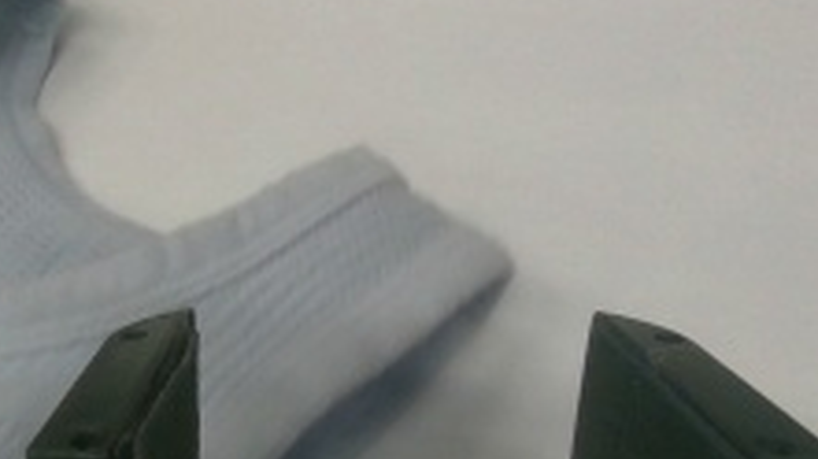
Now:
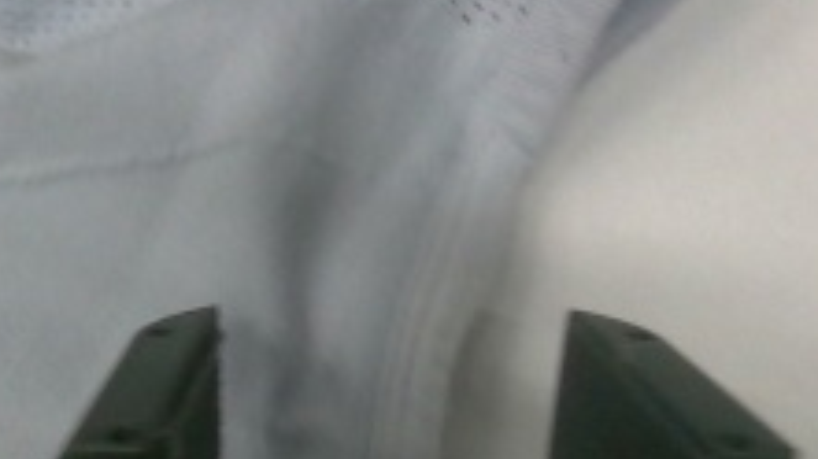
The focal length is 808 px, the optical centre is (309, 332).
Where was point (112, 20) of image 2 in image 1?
out of view
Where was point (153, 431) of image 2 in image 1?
on the gripper
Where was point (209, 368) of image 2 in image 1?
on the gripper
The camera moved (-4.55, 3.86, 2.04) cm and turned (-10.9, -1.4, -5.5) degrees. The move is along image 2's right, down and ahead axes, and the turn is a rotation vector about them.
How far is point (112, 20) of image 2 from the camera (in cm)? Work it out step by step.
Match in image 1: out of view, so can't triangulate
Estimated depth ≈ 16.1 cm
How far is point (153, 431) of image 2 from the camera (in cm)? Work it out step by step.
Match in image 1: it moves with the camera, so can't triangulate
Estimated depth ≈ 7.5 cm
